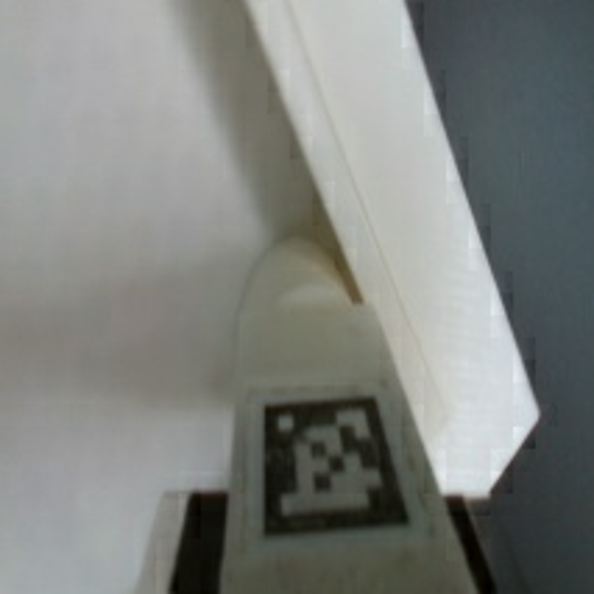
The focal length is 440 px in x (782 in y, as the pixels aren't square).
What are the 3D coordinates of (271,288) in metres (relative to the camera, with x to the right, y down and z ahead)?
(-0.006, -0.001, 0.101)

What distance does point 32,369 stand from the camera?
0.398 ft

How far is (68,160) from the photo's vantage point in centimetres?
11.3

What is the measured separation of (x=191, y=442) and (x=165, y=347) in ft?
0.060

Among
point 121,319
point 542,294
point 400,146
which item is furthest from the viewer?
point 542,294

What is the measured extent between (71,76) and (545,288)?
143 millimetres

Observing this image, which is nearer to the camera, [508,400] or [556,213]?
[508,400]

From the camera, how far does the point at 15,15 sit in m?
0.106

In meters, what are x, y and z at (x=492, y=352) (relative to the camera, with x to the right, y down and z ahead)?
(0.049, 0.008, 0.112)

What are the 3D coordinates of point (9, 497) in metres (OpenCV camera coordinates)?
(-0.082, 0.032, 0.127)

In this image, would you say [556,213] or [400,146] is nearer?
[400,146]

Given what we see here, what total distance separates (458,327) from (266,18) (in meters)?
0.062

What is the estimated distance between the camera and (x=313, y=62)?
92 millimetres

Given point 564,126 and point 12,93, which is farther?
point 564,126

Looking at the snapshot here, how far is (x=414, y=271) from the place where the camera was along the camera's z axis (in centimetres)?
10.4

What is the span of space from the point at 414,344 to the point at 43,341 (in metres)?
0.099

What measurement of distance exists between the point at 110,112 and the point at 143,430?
0.051 m

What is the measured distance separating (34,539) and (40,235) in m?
0.052

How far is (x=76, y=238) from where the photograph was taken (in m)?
0.117

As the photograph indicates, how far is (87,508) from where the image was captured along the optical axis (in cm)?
13.1

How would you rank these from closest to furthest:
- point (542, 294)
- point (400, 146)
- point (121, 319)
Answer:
point (400, 146)
point (121, 319)
point (542, 294)

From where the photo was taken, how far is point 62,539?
0.431 ft

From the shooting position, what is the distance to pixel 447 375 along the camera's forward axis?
110mm
